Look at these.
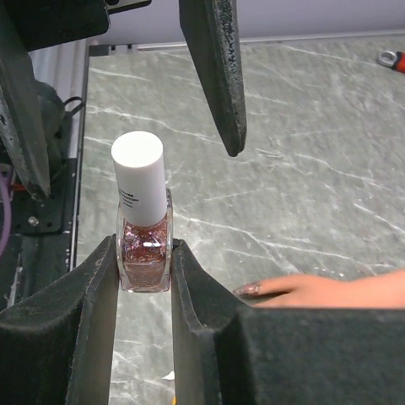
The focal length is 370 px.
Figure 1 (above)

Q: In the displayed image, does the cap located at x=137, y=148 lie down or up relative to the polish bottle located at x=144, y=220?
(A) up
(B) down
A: (A) up
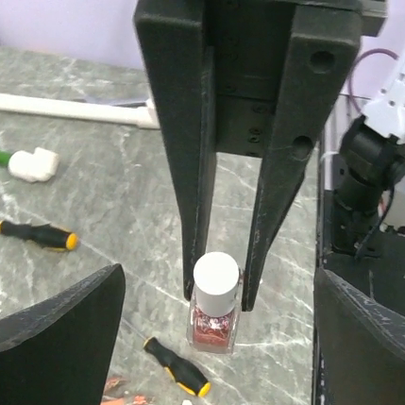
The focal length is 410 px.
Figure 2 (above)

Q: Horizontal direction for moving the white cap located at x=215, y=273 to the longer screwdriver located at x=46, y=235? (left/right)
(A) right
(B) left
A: (B) left
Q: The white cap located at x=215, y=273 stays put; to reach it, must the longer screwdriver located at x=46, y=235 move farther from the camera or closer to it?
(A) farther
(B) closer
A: (B) closer
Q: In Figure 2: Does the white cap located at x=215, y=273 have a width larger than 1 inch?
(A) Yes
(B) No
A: (B) No
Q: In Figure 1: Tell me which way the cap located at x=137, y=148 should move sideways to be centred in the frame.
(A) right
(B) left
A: (A) right
